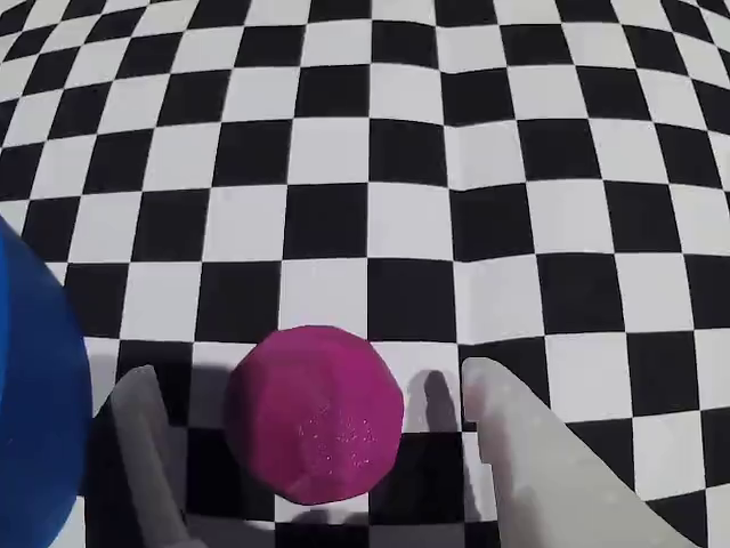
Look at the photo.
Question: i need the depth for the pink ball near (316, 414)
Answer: The z-distance from the camera to the pink ball near (316, 414) is 99 millimetres.

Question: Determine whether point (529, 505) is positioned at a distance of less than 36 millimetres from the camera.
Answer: No.

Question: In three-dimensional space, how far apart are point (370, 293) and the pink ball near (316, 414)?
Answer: The segment joining point (370, 293) and the pink ball near (316, 414) has a length of 46 millimetres.

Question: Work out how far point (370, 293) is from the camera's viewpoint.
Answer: The depth of point (370, 293) is 141 millimetres.

